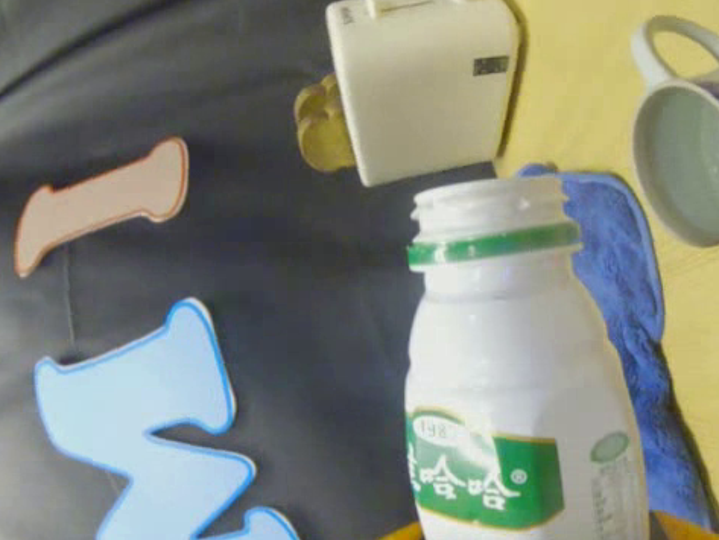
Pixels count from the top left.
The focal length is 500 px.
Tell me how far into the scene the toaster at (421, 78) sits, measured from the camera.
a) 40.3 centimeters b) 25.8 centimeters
a) 40.3 centimeters
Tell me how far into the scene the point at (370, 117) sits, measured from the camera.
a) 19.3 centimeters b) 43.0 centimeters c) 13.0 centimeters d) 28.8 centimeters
b) 43.0 centimeters
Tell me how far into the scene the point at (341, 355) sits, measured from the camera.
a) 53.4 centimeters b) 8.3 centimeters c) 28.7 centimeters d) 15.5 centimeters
a) 53.4 centimeters
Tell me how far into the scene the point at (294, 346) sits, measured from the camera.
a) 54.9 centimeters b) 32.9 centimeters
a) 54.9 centimeters
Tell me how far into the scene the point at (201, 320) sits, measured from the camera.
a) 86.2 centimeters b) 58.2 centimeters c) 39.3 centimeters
b) 58.2 centimeters
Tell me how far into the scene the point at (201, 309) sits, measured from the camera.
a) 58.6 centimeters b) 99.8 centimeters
a) 58.6 centimeters
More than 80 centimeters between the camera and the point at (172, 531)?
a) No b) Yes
a) No
